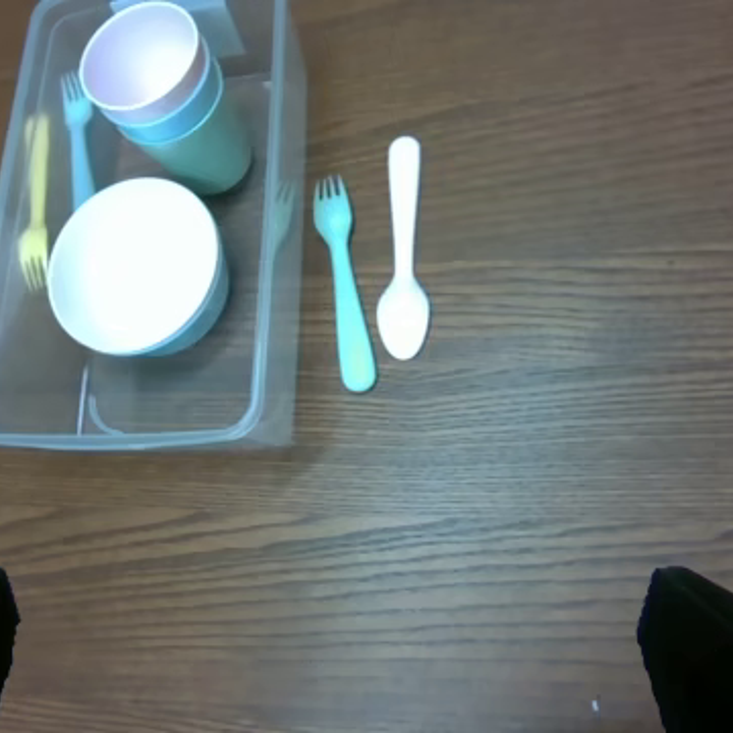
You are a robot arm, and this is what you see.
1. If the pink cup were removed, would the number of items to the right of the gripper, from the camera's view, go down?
No
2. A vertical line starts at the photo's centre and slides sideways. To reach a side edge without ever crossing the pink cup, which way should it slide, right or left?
Right
